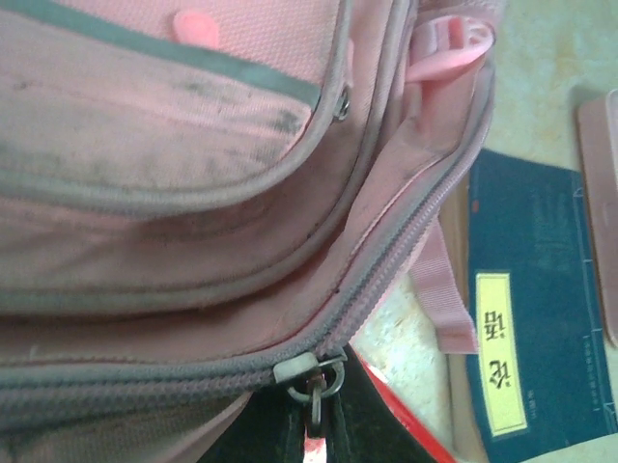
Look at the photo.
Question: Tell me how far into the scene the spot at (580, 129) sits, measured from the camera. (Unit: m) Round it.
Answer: Somewhere near 0.31 metres.

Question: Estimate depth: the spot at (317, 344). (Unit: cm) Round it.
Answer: About 9 centimetres from the camera.

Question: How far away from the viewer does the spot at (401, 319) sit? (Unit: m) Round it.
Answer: Approximately 0.22 metres.

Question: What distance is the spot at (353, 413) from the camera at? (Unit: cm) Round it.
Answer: 6 centimetres.

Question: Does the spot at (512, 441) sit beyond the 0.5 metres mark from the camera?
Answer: no

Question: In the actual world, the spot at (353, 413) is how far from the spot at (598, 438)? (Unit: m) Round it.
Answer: I get 0.30 metres.

